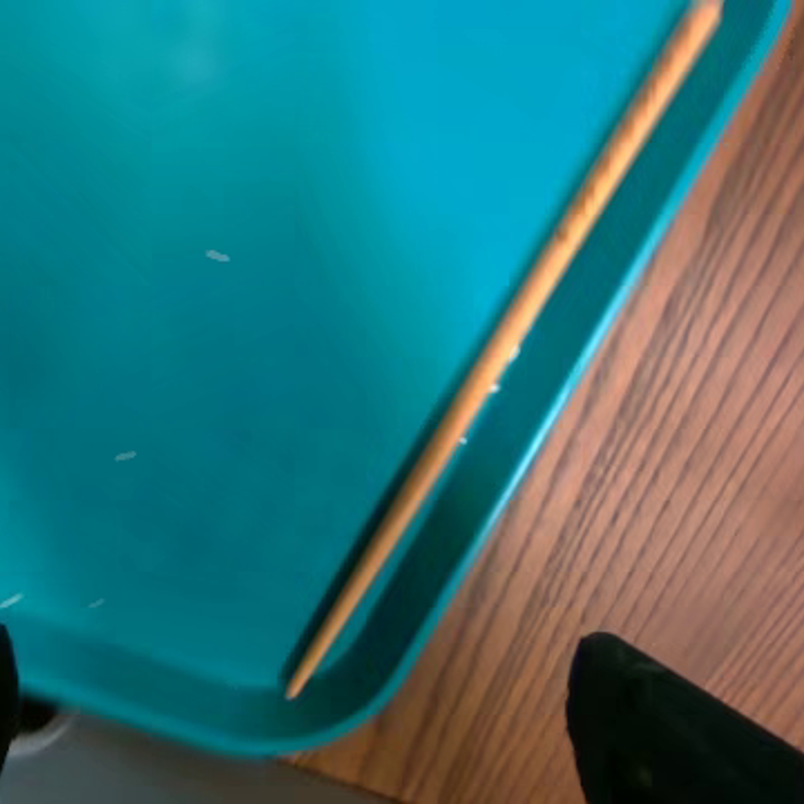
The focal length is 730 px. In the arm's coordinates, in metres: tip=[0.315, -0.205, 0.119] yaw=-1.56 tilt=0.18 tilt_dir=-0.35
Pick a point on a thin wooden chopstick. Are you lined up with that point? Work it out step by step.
Thin wooden chopstick: pixel (688, 41)
Going straight down, the gripper lands at: (267, 392)
Error right in the image ≈ 0.115 m
Error up in the image ≈ 0.100 m
Image right, in the arm's axes = (cos(yaw), sin(yaw)) = (cos(-1.56), sin(-1.56)) = (0.011, -1.000)
Image up, in the arm's axes = (-sin(yaw), cos(yaw)) = (1.000, 0.011)
Move = error right * image right + error up * image up = 0.115 * (0.011, -1.000) + 0.100 * (1.000, 0.011) = (0.101, -0.114) m
Goal = tip + move = (0.315, -0.205) + (0.101, -0.114) = (0.416, -0.319) m
Length of the move = sqrt(0.101^2 + (-0.114)^2) = 0.152 m
Lined up (within 0.02 m)? 0.152 >= 0.02, so no
